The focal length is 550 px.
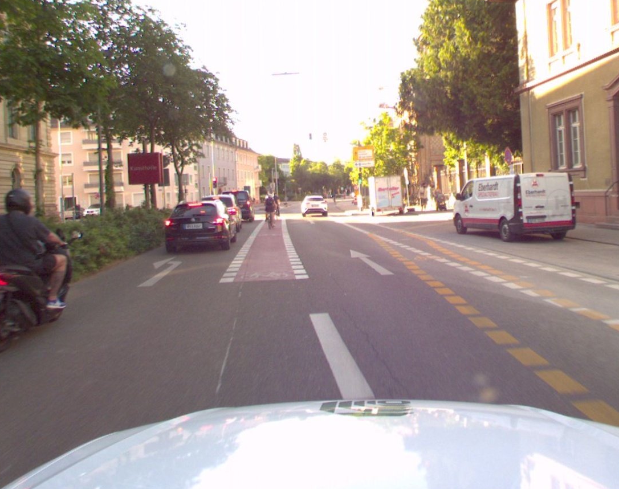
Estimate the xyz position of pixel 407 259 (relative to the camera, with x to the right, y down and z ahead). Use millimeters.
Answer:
(2302, 320, 12547)

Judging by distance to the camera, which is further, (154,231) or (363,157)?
(363,157)

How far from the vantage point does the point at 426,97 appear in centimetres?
2439

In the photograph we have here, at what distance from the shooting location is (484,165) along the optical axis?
101ft

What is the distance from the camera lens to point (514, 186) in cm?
1490

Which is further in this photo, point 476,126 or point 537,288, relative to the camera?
point 476,126

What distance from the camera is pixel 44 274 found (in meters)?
6.74

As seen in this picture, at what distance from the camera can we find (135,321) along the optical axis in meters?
7.33

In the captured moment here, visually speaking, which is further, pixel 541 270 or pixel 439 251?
pixel 439 251

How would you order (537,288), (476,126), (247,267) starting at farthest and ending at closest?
(476,126)
(247,267)
(537,288)

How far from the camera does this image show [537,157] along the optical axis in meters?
22.7

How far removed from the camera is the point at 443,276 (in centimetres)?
1000

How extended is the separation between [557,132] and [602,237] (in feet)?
25.7

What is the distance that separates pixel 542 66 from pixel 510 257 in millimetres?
12993

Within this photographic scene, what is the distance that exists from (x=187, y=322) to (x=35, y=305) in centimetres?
168

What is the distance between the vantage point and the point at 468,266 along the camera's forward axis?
1110cm

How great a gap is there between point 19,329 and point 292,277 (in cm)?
523

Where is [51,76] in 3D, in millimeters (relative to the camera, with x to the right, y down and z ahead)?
(-6519, -4282, 14447)

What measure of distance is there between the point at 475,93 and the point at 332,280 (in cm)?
1789

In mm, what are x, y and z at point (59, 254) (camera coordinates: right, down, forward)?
(-2985, 89, 7066)

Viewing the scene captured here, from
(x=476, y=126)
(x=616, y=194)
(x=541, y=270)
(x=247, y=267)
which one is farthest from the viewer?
(x=476, y=126)

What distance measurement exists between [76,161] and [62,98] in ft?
196

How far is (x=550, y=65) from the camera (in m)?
20.9
